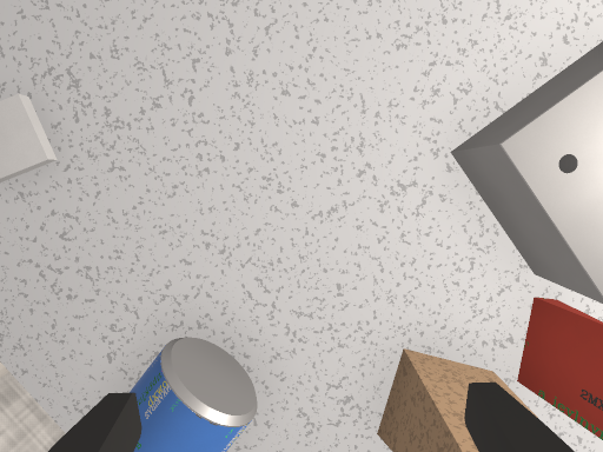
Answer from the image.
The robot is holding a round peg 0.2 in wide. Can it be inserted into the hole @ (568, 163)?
yes
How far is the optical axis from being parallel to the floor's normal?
7 degrees
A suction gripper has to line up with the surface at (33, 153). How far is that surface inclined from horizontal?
0 degrees
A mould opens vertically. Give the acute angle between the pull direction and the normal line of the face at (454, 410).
90 degrees
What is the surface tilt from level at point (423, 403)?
90 degrees
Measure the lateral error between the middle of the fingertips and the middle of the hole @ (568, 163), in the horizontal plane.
5.9 in
